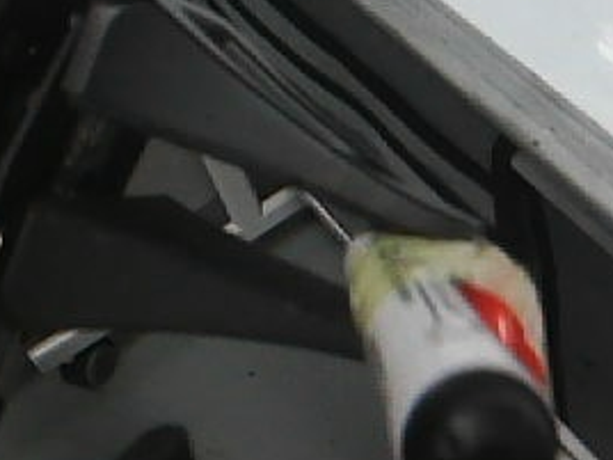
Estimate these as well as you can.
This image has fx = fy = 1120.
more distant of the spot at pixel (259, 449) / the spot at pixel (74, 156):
The spot at pixel (259, 449).
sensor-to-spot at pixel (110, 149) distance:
7.8 inches.
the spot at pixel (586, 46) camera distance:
12.5 inches.
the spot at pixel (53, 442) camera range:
54.6 inches.
